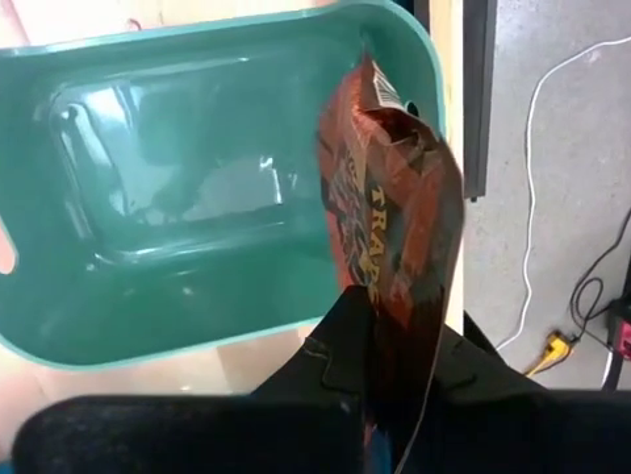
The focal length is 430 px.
Quick sanity check: the smooth teal tray at pixel (170, 157) more than 30 cm out from the camera? no
For this image, is the camera closer to the spot at pixel (205, 389) or not, when compared with the spot at pixel (380, 38)? no
Could you estimate how far the spot at pixel (71, 256) is from the camera? I need it in cm. Roughly is fine. Maybe 18 cm.
Do you think the spot at pixel (615, 378) or the spot at pixel (205, 299) is closer to the camera? The spot at pixel (205, 299) is closer to the camera.
The spot at pixel (71, 256) to the smooth teal tray at pixel (170, 157), how far? I need it in cm. Roughly is fine. The distance is about 6 cm.
How far is the spot at pixel (124, 233) from where the picture was taken? I need it in cm. Roughly is fine. The camera is 19 cm from the spot at pixel (124, 233).
What is the depth value of the spot at pixel (316, 335)? I need it in cm. Roughly is fine. About 8 cm from the camera.
Find the real distance, not the image one, between the spot at pixel (316, 335) and the spot at pixel (205, 389). I need it in cm. Roughly is fine. Around 19 cm.
